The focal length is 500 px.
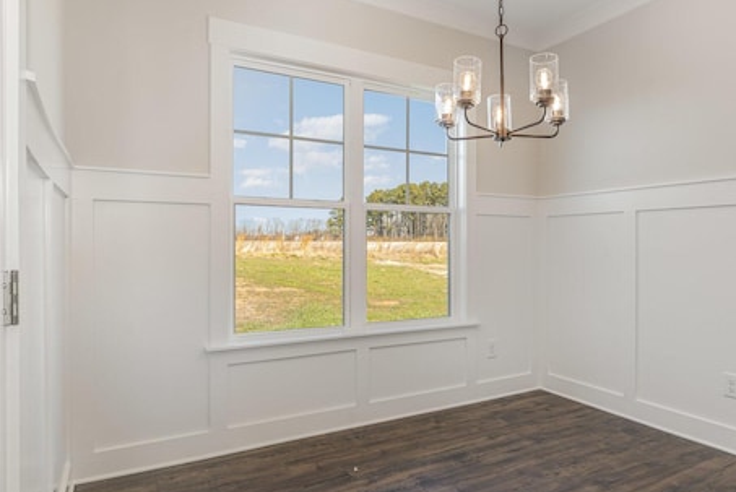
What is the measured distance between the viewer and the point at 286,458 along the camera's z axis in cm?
296

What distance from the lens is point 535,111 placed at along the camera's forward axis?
13.7ft

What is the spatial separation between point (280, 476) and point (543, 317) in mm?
2471

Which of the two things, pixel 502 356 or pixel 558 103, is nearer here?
pixel 558 103

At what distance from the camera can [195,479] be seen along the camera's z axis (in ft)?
9.06

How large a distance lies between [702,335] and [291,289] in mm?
2645

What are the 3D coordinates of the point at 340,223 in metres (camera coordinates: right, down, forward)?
(-0.18, -0.16, 3.54)

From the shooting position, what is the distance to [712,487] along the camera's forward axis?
2.35 meters

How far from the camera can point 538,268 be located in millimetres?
4145

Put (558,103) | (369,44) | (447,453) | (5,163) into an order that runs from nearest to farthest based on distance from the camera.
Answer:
(5,163) < (558,103) < (447,453) < (369,44)

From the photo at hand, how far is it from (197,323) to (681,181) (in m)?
3.13

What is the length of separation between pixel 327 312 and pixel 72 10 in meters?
2.18

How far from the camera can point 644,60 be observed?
332 cm

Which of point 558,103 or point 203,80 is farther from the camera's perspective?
point 203,80

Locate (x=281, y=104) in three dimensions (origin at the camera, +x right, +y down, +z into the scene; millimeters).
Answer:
(-540, -914, 3370)

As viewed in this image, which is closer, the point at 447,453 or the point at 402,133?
the point at 447,453

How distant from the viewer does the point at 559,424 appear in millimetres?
3320

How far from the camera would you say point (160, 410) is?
2948mm

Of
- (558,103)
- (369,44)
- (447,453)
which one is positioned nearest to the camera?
(558,103)

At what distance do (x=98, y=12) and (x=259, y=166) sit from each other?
43.9 inches

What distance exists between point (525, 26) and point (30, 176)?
3.64 m

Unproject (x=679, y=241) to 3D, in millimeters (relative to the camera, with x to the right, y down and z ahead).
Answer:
(2035, -33, 3061)

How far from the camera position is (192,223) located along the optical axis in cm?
305
